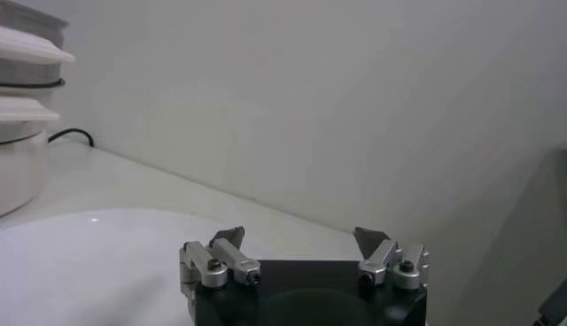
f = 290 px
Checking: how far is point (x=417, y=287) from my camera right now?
Roughly 14.7 cm from the viewpoint.

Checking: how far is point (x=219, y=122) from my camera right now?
Roughly 55.0 cm from the viewpoint.

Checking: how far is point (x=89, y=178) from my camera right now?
Roughly 46.1 cm from the viewpoint.

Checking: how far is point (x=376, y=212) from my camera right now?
Roughly 54.6 cm from the viewpoint.

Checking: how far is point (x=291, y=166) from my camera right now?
Roughly 54.9 cm from the viewpoint.

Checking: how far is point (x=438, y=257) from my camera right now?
Roughly 55.0 cm from the viewpoint.

